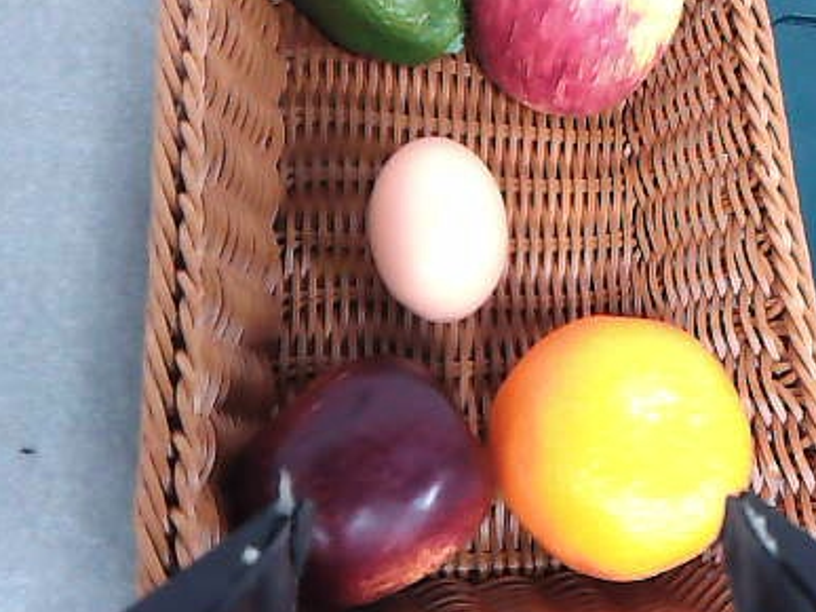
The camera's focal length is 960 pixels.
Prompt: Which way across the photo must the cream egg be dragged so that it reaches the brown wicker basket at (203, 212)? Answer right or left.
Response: Left.

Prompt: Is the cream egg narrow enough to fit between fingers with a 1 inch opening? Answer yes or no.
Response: No.

